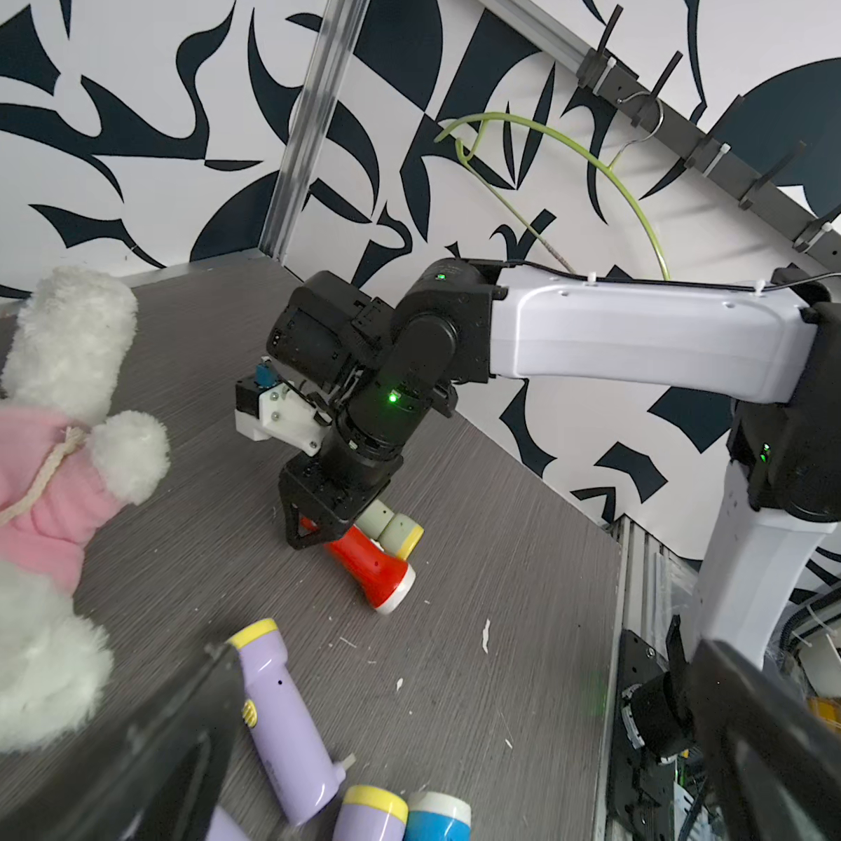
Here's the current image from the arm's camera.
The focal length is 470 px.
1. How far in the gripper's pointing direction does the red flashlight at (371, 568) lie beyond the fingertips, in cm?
Around 26.4cm forward.
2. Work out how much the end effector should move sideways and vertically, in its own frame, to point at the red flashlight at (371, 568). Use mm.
Move 81mm left and 237mm down.
